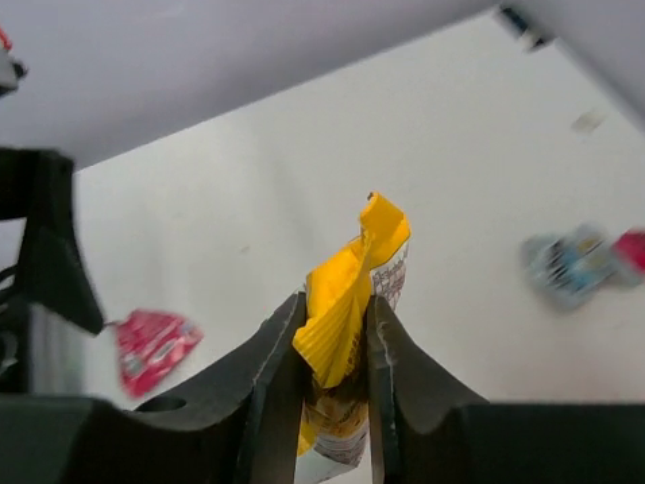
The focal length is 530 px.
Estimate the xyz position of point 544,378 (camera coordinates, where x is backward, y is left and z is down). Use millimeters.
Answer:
(-469, -204, 125)

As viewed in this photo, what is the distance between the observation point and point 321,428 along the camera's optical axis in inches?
5.55

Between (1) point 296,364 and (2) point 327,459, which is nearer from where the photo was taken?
(1) point 296,364

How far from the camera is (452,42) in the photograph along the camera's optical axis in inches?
29.99

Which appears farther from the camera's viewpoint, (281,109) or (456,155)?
(281,109)

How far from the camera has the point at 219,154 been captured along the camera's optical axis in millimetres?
738

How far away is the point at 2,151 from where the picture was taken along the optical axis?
13.34 inches

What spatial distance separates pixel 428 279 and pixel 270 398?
19.01 inches

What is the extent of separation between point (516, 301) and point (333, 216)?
23.2 cm

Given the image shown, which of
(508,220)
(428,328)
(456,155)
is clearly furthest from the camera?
(456,155)

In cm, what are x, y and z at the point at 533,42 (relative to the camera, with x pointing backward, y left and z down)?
(-72.2, -29.7, -28.1)

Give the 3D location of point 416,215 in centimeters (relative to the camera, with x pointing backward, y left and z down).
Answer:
(-60.5, -10.9, -3.1)

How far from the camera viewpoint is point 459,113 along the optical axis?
2.225 feet

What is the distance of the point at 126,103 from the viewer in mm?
774

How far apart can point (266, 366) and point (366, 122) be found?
64.6 cm

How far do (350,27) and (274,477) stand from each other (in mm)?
780

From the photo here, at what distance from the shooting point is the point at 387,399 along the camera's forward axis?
0.078 meters

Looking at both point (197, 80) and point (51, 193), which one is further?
point (197, 80)

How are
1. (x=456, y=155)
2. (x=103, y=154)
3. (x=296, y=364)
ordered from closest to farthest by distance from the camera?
(x=296, y=364) → (x=456, y=155) → (x=103, y=154)

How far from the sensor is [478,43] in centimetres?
74.7

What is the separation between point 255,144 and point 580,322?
1.532ft

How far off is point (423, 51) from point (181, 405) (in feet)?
2.527

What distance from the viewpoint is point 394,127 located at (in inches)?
27.19
